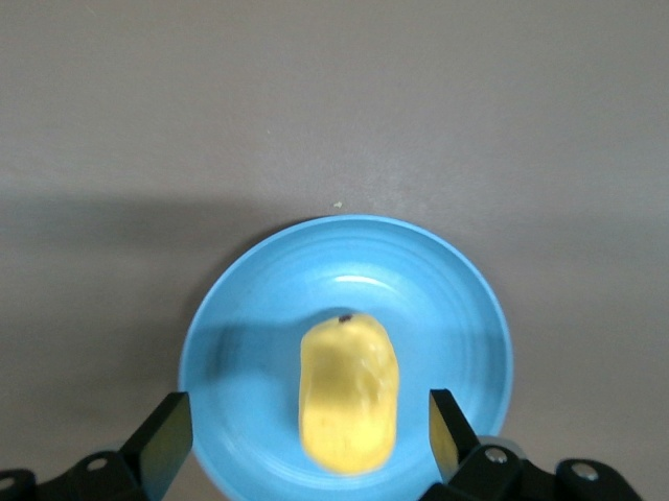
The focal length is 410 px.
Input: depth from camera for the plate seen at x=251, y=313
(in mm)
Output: 237 millimeters
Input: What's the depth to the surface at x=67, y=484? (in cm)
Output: 9.8 centimeters
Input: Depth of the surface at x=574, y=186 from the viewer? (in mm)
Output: 261 millimeters
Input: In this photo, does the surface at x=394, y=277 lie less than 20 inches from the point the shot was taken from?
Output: Yes
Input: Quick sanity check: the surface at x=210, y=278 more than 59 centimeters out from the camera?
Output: No
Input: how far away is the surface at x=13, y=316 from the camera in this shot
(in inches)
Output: 9.1 inches
